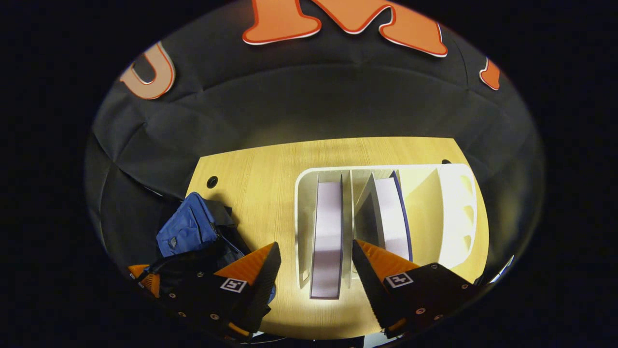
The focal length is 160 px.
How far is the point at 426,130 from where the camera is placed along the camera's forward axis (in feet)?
1.36

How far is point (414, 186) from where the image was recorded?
28.7cm

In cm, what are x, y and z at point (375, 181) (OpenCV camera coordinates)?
(7.7, 0.4, 17.4)

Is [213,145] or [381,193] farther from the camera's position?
[213,145]

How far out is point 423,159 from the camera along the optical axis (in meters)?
0.43

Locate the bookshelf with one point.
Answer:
(456, 203)

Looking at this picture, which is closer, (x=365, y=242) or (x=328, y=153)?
(x=365, y=242)

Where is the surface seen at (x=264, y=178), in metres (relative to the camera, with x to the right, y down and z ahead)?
(-0.147, 0.003, 0.483)

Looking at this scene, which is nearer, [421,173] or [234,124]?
[421,173]

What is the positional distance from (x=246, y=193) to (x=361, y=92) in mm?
456

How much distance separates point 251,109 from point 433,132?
0.62 meters

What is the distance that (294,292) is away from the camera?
11.52 inches

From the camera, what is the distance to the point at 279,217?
1.345 feet

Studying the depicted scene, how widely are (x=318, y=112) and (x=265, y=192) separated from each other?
30.0cm

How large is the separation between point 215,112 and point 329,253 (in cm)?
43.9

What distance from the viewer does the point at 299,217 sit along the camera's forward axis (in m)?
0.24

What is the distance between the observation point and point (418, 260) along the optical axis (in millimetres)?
238

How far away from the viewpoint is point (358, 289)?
27.7cm
